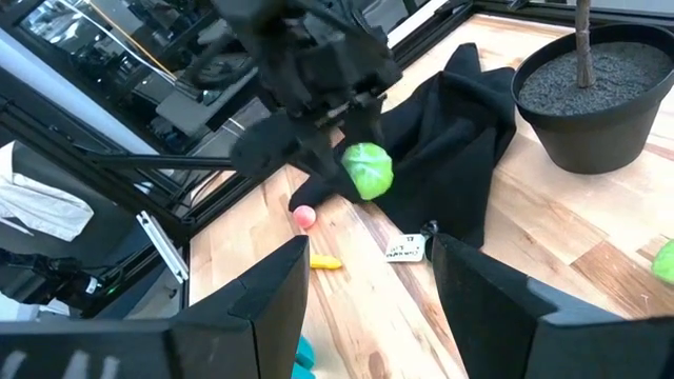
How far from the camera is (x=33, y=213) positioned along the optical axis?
4.802 ft

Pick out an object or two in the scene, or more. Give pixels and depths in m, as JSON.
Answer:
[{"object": "cabbage", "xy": [367, 170], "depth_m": 0.306}, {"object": "black cloth", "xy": [443, 158], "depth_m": 0.442}]

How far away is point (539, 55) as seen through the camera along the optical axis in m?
0.347

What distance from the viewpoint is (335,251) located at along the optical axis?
46.3 centimetres

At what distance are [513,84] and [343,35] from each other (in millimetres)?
189

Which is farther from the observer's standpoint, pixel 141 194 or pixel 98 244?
pixel 98 244

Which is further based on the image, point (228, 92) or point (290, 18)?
point (228, 92)

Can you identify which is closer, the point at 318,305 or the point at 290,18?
the point at 290,18

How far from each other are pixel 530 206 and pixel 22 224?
6.308 feet

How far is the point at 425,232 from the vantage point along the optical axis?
385 millimetres

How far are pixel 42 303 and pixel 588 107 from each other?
0.915 m

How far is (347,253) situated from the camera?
0.448 m

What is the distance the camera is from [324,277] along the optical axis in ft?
1.453

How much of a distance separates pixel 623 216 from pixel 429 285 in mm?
186

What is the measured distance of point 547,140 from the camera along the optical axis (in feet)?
1.085

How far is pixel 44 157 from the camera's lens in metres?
0.534

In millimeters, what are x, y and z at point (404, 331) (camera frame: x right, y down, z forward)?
(62, 141, 341)

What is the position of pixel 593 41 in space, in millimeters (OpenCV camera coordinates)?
(244, -145, 330)
